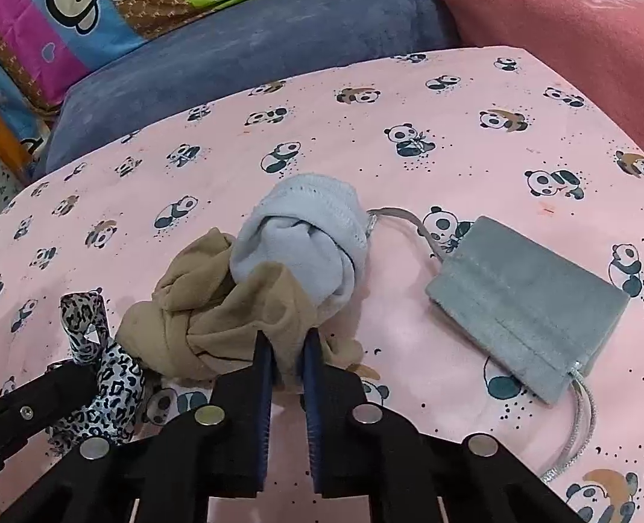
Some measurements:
Q: Of pixel (437, 235) and pixel (149, 32), which has the smaller depth?
A: That would be pixel (437, 235).
Q: quick q: pixel (503, 411) under 20 cm from the cam? Answer yes or no.
A: Yes
Q: Which is nearest the camera out of pixel (129, 372) and pixel (243, 203)?
A: The closer one is pixel (129, 372).
Q: I'm trying to figure out if pixel (113, 196) or pixel (198, 111) is closer to the camera. Which?
A: Should be pixel (113, 196).
